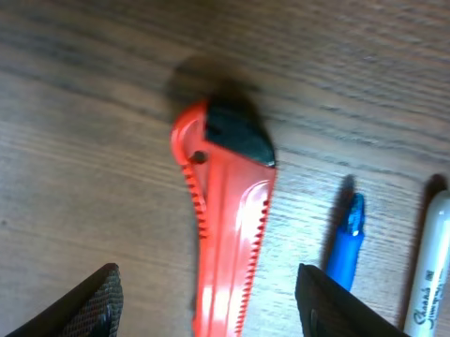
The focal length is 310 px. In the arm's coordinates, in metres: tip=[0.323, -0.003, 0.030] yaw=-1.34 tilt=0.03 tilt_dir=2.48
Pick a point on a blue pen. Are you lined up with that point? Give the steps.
Blue pen: at (350, 232)
Where the gripper would land: (212, 226)
Offset right in the image ≈ 0.055 m
Offset up in the image ≈ -0.005 m
Image right, in the arm's axes = (cos(yaw), sin(yaw)) = (cos(-1.34), sin(-1.34)) = (0.229, -0.973)
Image up, in the arm's axes = (-sin(yaw), cos(yaw)) = (0.973, 0.229)
Move = offset right · image right + offset up · image up = 0.055 · (0.229, -0.973) + (-0.005) · (0.973, 0.229) = (0.008, -0.055) m
New position = tip + move = (0.323, -0.003) + (0.008, -0.055) = (0.331, -0.058) m
Distance to move = √(0.008² + (-0.055)²) = 0.056 m
Lined up (within 0.02 m)? 0.056 ≥ 0.02, so no
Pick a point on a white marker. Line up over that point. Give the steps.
White marker: at (443, 213)
Where the gripper would land: (212, 226)
Offset right in the image ≈ 0.090 m
Offset up in the image ≈ 0.006 m
Image right, in the arm's axes = (cos(yaw), sin(yaw)) = (cos(-1.34), sin(-1.34)) = (0.229, -0.973)
Image up, in the arm's axes = (-sin(yaw), cos(yaw)) = (0.973, 0.229)
Move = offset right · image right + offset up · image up = 0.090 · (0.229, -0.973) + 0.006 · (0.973, 0.229) = (0.026, -0.086) m
New position = tip + move = (0.323, -0.003) + (0.026, -0.086) = (0.349, -0.089) m
Distance to move = √(0.026² + (-0.086)²) = 0.090 m
Lined up before the move (within 0.02 m)? 0.090 ≥ 0.02, so no
